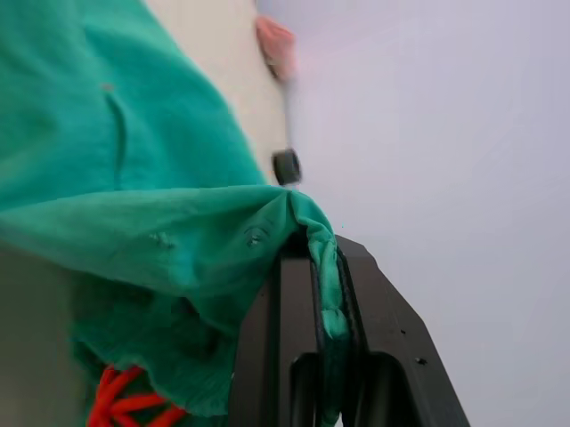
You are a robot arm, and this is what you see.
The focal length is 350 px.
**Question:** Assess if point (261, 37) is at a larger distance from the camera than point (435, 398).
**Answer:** yep

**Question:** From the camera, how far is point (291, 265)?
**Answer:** 2.9 inches

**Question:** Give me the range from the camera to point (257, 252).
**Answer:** 3.3 inches

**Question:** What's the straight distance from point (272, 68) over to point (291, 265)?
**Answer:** 30.1 inches

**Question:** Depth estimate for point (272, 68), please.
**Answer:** 30.2 inches

